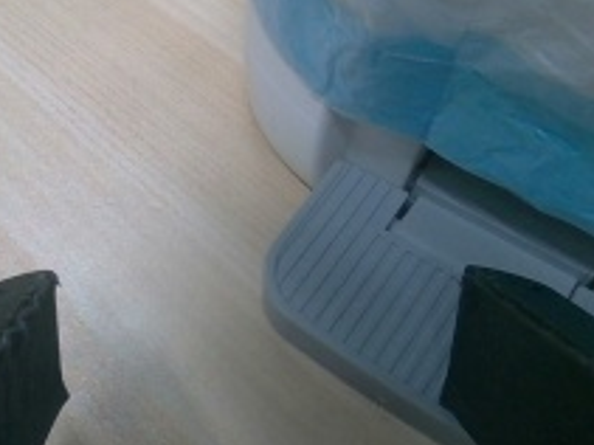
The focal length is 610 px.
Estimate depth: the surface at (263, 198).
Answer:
The camera is 5.7 inches from the surface at (263, 198).
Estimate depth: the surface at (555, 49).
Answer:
The camera is 3.3 inches from the surface at (555, 49).
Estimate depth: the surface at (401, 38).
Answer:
The camera is 3.8 inches from the surface at (401, 38).
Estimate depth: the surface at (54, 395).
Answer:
The camera is 3.5 inches from the surface at (54, 395).
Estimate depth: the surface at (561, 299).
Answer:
The camera is 3.4 inches from the surface at (561, 299).
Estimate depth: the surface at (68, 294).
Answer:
The camera is 4.8 inches from the surface at (68, 294).
